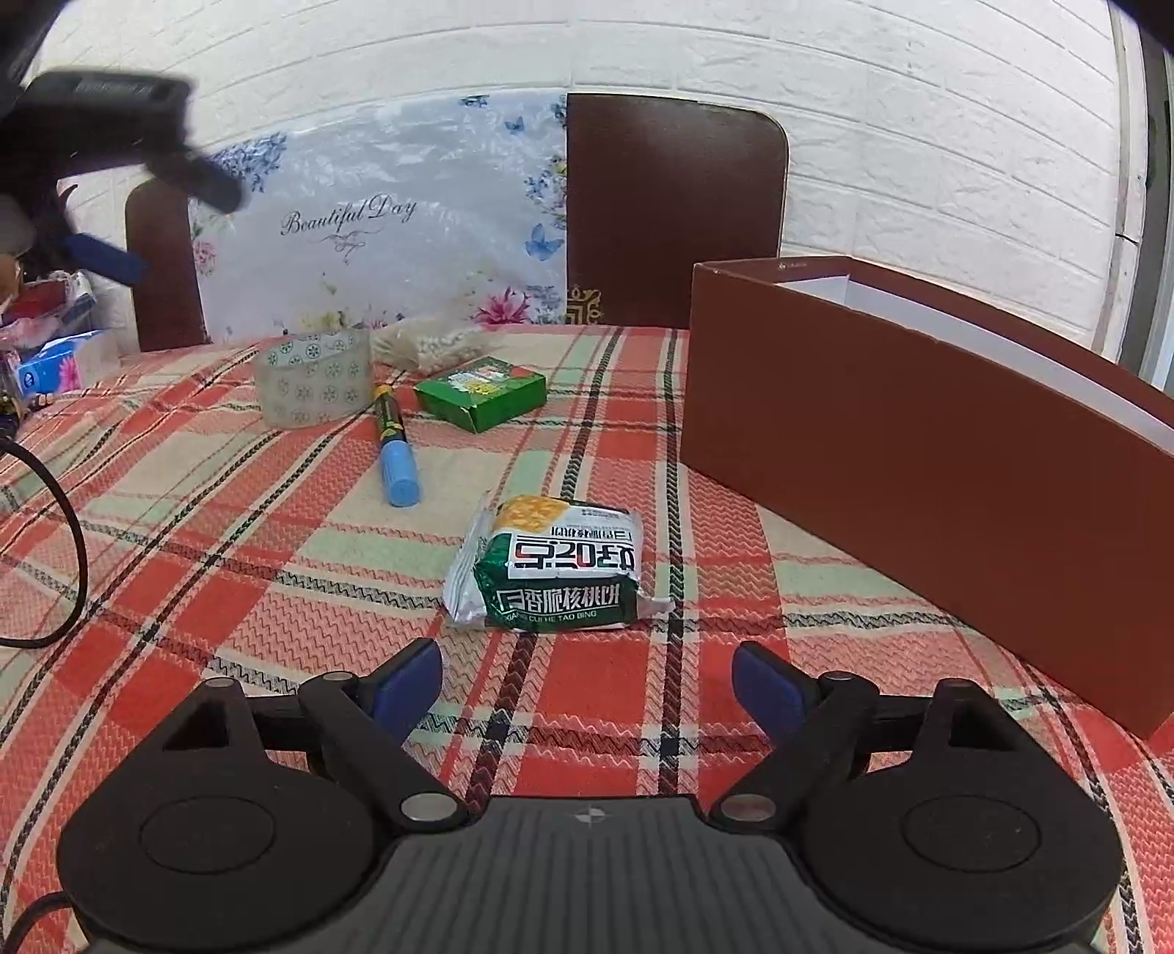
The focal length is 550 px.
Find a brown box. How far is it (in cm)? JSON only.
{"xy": [955, 445], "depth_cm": 16.6}
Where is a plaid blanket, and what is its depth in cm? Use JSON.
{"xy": [250, 555], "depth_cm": 20.9}
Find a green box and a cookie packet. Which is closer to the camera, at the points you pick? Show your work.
Green box: at (483, 392), depth ≈ 32.3 cm
Cookie packet: at (540, 564), depth ≈ 18.0 cm
Comparison: 18.0 < 32.3
Answer: cookie packet
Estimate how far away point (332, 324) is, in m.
0.541
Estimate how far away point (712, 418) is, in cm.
26.0
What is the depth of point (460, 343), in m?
0.396
